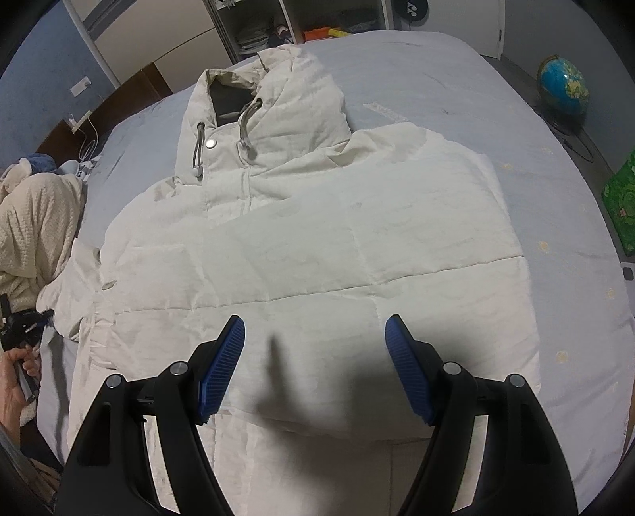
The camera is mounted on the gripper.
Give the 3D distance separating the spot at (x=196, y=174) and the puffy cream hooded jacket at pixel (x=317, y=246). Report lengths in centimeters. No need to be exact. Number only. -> 21
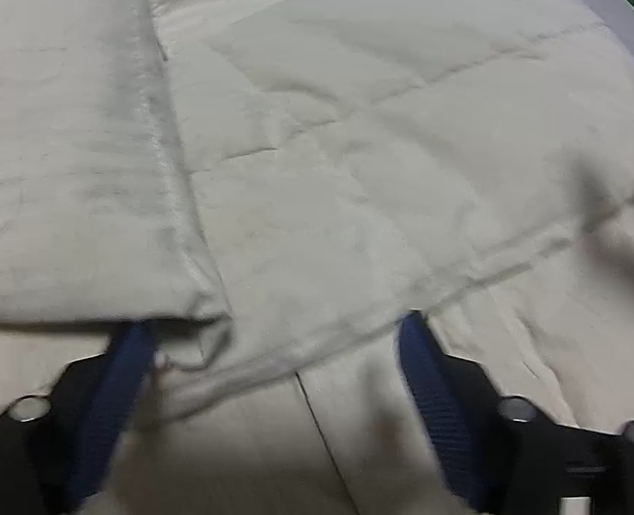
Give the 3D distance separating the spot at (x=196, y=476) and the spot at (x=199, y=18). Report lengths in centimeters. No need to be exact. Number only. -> 23
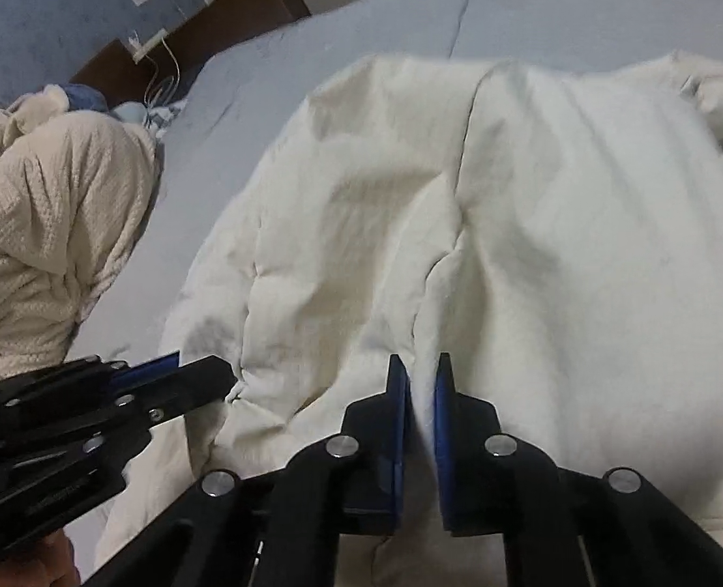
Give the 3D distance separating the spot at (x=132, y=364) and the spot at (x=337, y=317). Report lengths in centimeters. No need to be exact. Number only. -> 40
